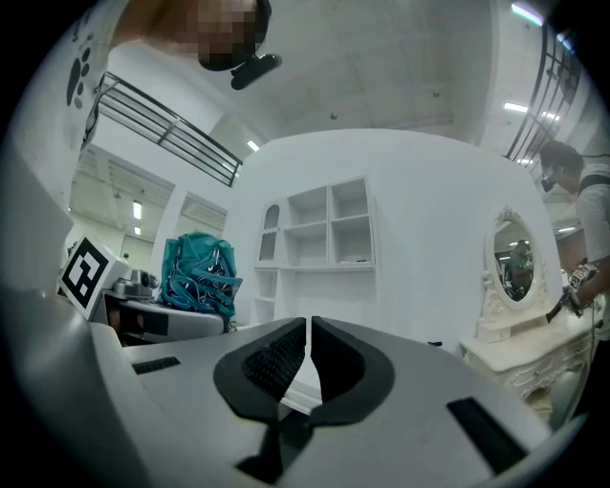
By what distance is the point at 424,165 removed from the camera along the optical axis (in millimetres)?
978

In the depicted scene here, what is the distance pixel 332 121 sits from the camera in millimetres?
2247

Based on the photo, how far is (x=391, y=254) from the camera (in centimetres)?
99.8

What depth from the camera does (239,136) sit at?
8.898 ft

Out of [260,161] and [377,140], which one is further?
[260,161]

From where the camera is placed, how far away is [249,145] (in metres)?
2.96

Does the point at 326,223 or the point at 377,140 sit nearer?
the point at 326,223

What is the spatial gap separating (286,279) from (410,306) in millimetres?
1001

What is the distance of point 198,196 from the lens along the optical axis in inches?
87.24

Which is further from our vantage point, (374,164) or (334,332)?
(374,164)

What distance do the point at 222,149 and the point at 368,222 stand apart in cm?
333.2

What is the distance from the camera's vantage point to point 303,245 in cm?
141.8

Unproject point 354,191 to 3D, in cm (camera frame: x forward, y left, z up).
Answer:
(115.2, -41.7, 44.9)

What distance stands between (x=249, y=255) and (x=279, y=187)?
1.01 m

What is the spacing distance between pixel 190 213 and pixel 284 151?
2.42 meters

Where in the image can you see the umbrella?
[198, 272]

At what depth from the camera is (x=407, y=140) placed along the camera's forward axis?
1.12 m

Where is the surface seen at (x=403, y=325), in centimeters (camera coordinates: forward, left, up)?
(82.2, -69.0, -57.6)
